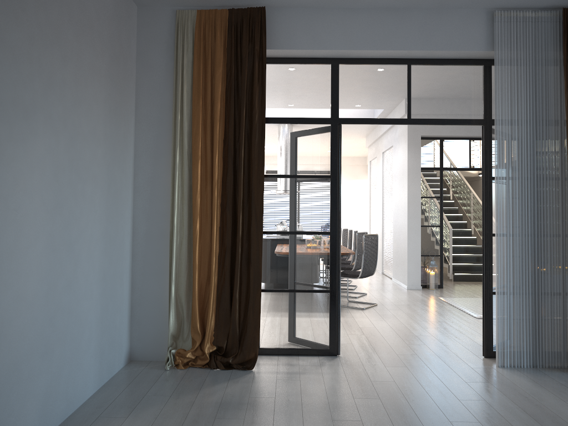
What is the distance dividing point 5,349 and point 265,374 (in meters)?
2.04

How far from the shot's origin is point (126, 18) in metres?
4.05

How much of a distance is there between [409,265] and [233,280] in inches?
204

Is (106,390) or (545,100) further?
(545,100)

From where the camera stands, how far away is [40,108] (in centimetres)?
266

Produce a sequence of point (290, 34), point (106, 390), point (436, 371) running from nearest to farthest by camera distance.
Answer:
point (106, 390) < point (436, 371) < point (290, 34)

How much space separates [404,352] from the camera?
455cm

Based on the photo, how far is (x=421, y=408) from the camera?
10.5ft

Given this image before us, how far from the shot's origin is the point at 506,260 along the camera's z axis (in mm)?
4185

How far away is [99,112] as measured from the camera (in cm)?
348

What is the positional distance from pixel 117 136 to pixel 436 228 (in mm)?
6455

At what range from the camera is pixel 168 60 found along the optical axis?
4.30 m

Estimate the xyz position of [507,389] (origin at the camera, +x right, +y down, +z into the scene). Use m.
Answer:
(1.63, 1.38, 3.59)

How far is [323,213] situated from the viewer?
446 cm

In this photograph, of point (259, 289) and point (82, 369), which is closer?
point (82, 369)

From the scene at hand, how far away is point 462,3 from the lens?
13.8 ft

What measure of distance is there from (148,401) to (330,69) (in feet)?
10.2

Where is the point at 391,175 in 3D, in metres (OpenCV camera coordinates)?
(2.21, -0.52, 10.13)

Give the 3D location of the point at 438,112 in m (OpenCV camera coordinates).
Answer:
(1.41, -0.80, 4.49)

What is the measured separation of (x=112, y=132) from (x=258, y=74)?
4.23 ft

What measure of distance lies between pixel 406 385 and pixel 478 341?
66.1 inches

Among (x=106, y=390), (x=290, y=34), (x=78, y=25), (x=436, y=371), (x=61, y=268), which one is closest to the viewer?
(x=61, y=268)

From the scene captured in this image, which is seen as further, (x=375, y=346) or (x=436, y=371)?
(x=375, y=346)
